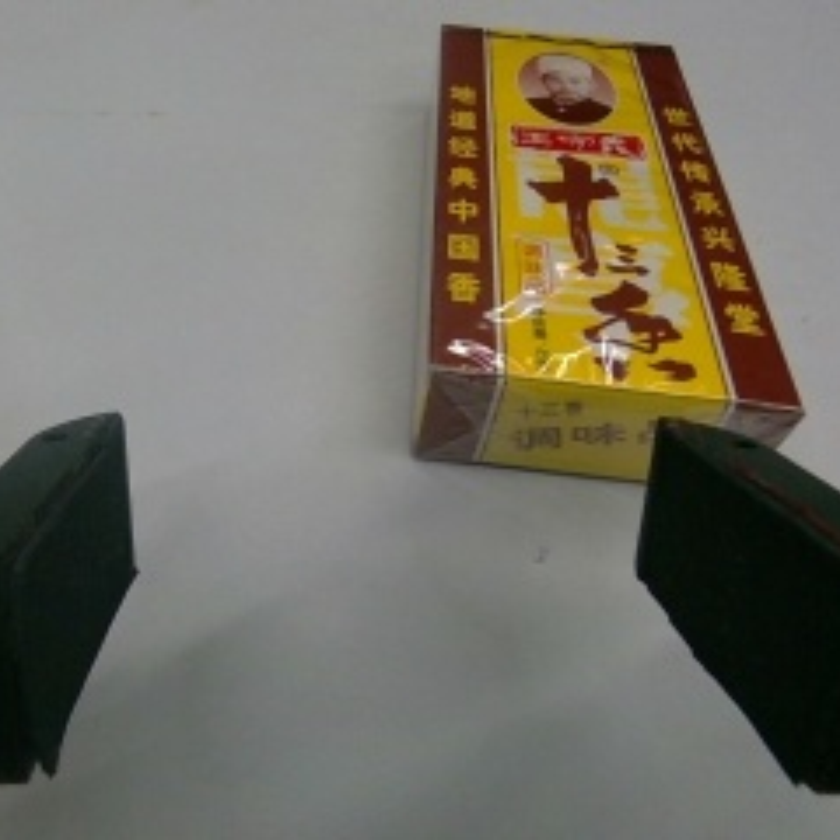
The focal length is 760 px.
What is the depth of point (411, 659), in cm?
11.6
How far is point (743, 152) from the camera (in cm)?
20.3
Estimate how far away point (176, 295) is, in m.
0.162
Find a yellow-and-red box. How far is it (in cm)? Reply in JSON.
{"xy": [596, 323], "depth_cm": 12.7}
